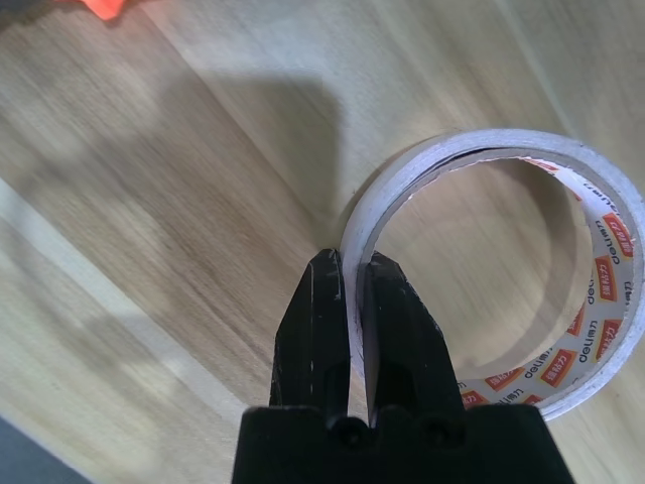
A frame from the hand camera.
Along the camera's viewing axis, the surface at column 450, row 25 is 4.4 in out.
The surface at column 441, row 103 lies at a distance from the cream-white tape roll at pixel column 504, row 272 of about 2.3 in.
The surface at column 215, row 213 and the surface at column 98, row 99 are 1.6 in apart.
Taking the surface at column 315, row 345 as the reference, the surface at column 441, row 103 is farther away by 1.4 in.
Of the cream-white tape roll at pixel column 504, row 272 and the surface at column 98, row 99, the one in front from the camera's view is the surface at column 98, row 99.
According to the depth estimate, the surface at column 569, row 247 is 5.2 in from the camera.
